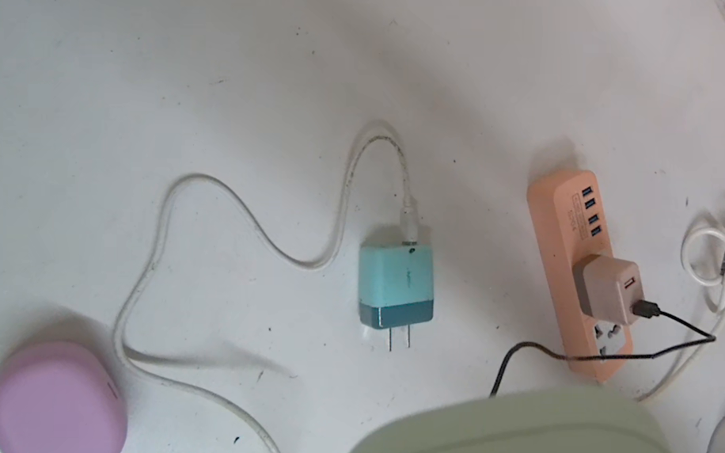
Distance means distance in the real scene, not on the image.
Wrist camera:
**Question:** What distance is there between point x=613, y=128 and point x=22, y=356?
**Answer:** 405 mm

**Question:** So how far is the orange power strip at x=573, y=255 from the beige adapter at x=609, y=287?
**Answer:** 39 mm

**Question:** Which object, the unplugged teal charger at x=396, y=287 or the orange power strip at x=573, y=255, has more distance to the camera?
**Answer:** The orange power strip

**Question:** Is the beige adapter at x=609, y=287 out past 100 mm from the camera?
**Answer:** Yep

